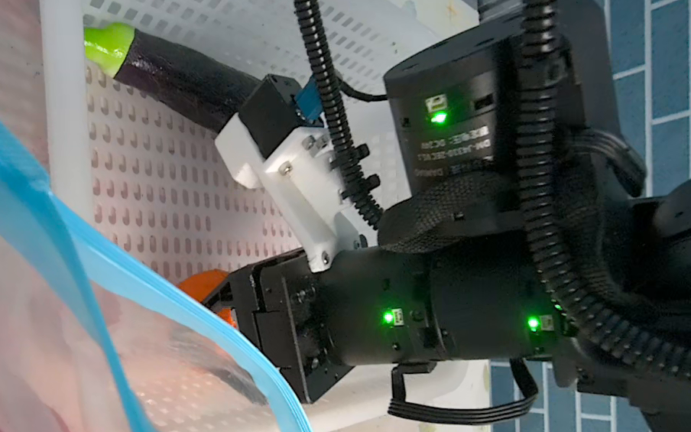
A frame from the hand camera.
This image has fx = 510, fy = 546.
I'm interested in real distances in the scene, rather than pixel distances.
the spot at pixel 185,129 distance from the spot at pixel 540,271 = 11.0 inches
the spot at pixel 185,129 range from camera = 14.8 inches
viewer distance to the spot at pixel 448,228 = 7.4 inches
distance camera to the spot at pixel 540,271 = 6.9 inches
the spot at pixel 459,346 vs the spot at pixel 116,99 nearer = the spot at pixel 459,346
range to the spot at pixel 618,290 = 6.9 inches
